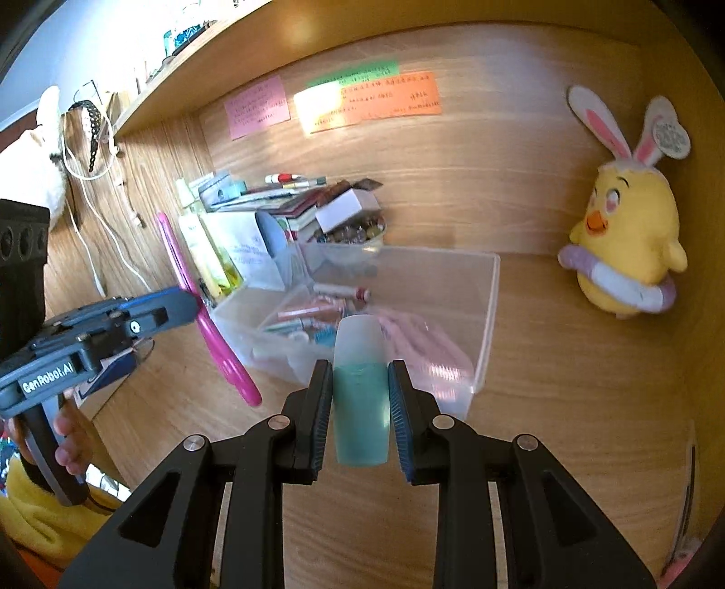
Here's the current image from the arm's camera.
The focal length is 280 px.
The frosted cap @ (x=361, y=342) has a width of 2.2 centimeters.
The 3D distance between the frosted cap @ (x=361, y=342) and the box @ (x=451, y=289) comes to 19.8 centimeters.
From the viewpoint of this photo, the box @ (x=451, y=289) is 29.2 centimeters away.
